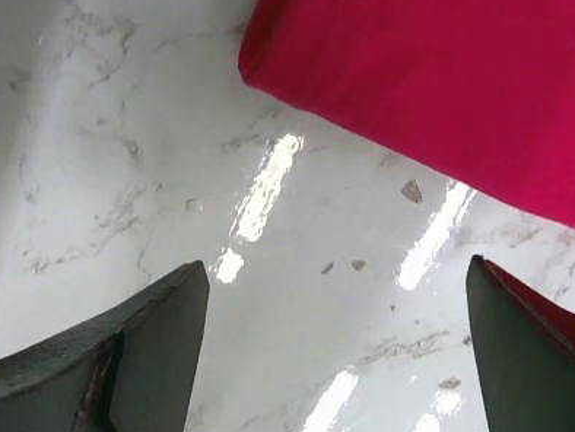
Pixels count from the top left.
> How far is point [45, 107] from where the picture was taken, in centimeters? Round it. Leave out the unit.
16
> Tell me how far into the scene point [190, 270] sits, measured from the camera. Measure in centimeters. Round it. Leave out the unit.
14
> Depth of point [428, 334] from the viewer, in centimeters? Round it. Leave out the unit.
24
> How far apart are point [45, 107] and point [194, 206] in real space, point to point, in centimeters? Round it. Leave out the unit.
5
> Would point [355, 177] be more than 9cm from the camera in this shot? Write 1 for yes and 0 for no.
1
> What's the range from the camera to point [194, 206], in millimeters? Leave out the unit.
185
